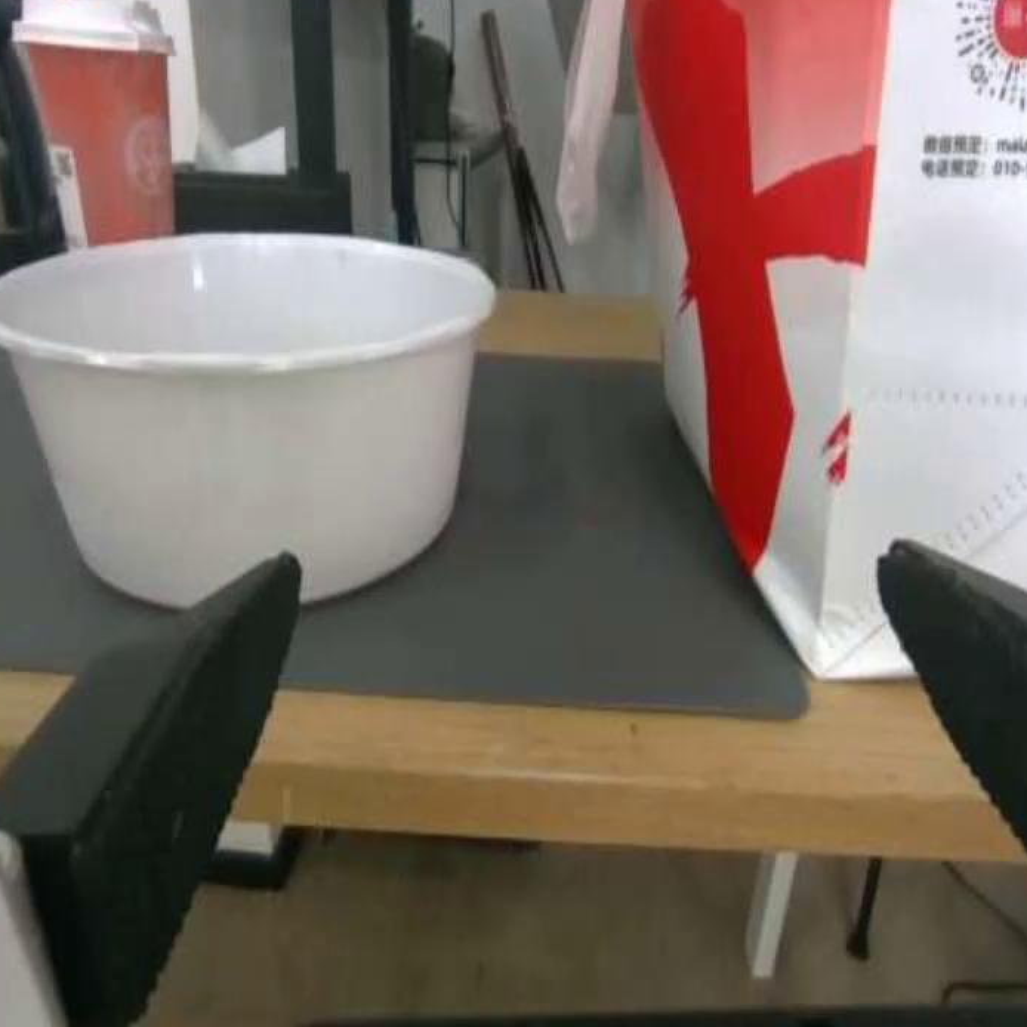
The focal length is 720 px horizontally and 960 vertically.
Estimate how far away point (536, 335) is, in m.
0.699
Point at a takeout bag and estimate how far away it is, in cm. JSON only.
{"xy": [971, 286], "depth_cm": 25.8}
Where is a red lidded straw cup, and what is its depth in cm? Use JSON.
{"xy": [104, 126], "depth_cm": 44.6}
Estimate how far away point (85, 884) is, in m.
0.068
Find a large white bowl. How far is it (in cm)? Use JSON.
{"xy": [238, 404], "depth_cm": 26.7}
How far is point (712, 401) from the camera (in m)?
0.345
